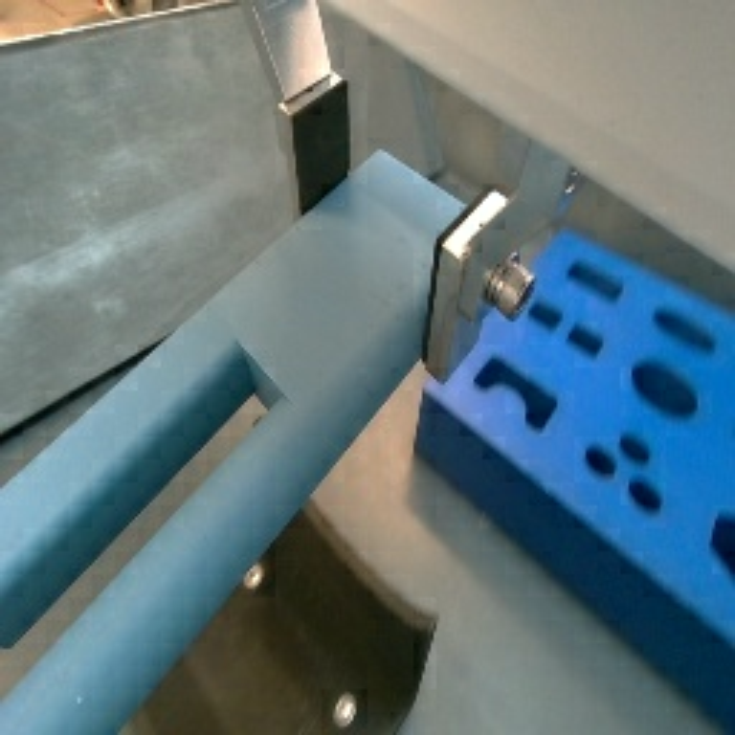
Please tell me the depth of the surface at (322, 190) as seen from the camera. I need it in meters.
Looks like 0.157 m.

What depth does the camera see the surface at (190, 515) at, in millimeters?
Roughly 105 mm.

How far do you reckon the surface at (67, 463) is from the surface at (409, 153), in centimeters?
~52.4 cm

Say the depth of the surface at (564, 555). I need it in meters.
Approximately 0.265 m.

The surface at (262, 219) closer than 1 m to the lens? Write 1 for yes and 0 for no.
1

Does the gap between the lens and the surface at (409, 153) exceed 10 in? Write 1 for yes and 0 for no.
1

